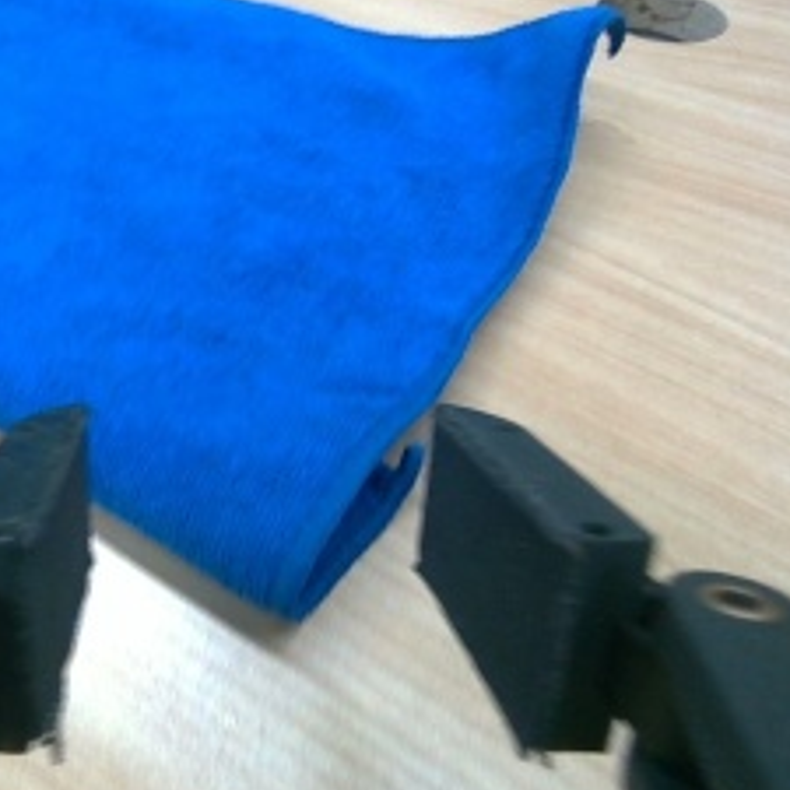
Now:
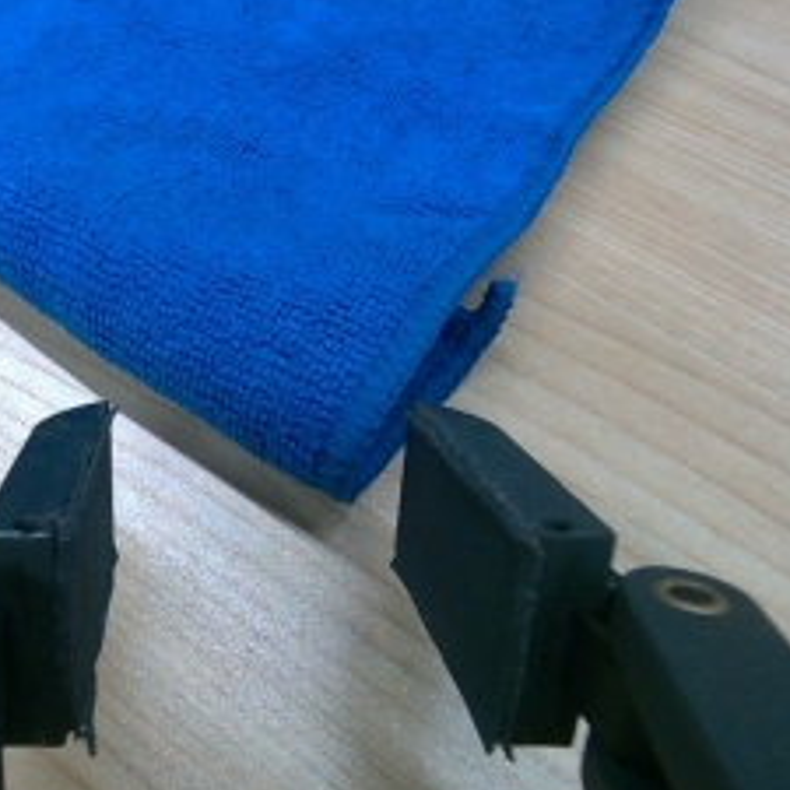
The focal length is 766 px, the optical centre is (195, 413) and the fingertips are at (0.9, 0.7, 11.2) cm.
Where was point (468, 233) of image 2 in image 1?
[386, 408]
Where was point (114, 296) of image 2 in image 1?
[113, 465]
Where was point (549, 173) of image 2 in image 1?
[451, 358]
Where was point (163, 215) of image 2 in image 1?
[150, 399]
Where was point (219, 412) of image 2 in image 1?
[194, 553]
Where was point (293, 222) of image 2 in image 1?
[250, 402]
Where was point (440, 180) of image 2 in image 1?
[367, 363]
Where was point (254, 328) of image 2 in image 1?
[219, 488]
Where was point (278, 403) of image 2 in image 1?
[238, 545]
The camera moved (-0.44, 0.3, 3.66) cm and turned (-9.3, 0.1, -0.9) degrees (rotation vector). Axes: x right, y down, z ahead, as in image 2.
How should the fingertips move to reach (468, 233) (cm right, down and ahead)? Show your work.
Same point in image 1: (386, 408)
Lens distortion: small
With the camera's turn undone = (386, 408) rotated by (9.3, -0.1, 0.9) degrees = (388, 286)
Shift in x = 388 - 468 = -80 px
Pixels from centre = 388 - 195 = 193 px
Depth = (focal length * move right - pixels from centre * move ahead) / shift = (766 * (-0.44) - 193 * 3.66) / (-80) = (-337.04 - 706.38) / (-80) = -1043.42 / (-80) = 13.0 cm
Right of the camera = (x - centre x) * depth / focal length = (468 - 195) * 13.0 / 766 = 4.6 cm
Down from the camera = (y - centre y) * depth / focal length = (233 - 413) * 13.0 / 766 = -3.1 cm
From the fingertips = (right, down, depth) - fingertips = (4.6, -3.1, 13.0) - (0.9, 0.7, 11.2) = (3.7, -3.8, 1.8) cm
Would closing now pinch that exact spot? no
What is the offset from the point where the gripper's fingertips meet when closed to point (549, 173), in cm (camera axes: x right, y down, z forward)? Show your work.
Same point in image 1: (451, 358)
Lens distortion: small
With the camera's turn undone = (451, 358) rotated by (9.3, -0.1, 0.9) degrees = (458, 235)
Shift in x = 458 - 549 = -91 px
Pixels from centre = 458 - 195 = 263 px
Depth = (focal length * move right - pixels from centre * move ahead) / shift = (766 * (-0.44) - 263 * 3.66) / (-91) = (-337.04 - 962.58) / (-91) = -1299.62 / (-91) = 14.3 cm
Right of the camera = (x - centre x) * depth / focal length = (549 - 195) * 14.3 / 766 = 6.6 cm
Down from the camera = (y - centre y) * depth / focal length = (173 - 413) * 14.3 / 766 = -4.5 cm
From the fingertips = (right, down, depth) - fingertips = (6.6, -4.5, 14.3) - (0.9, 0.7, 11.2) = (5.7, -5.2, 3.1) cm
Would closing now pinch that exact spot? no
